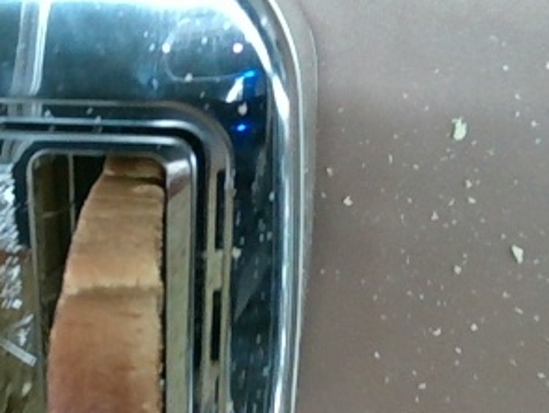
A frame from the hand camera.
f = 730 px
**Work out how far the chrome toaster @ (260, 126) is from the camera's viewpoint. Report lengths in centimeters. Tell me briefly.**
The chrome toaster @ (260, 126) sits about 17.5 cm away.

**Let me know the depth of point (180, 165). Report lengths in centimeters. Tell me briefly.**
I'd say 17.7 cm.

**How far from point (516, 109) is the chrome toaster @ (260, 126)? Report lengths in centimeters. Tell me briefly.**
20.7 cm

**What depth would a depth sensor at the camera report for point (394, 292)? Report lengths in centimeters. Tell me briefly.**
37.2 cm, roughly.

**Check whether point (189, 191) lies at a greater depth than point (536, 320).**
no

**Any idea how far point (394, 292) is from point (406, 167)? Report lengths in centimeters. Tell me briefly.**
I get 6.2 cm.

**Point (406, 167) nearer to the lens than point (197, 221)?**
no

